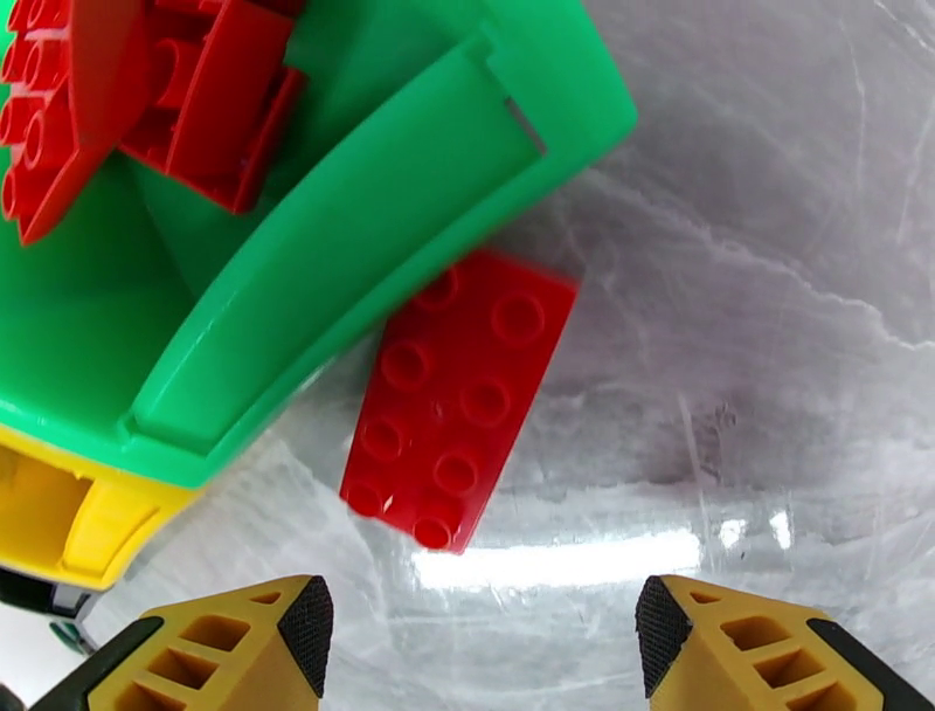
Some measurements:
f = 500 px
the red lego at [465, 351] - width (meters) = 0.03
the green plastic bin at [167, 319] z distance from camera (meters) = 0.11
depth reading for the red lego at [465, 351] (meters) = 0.09
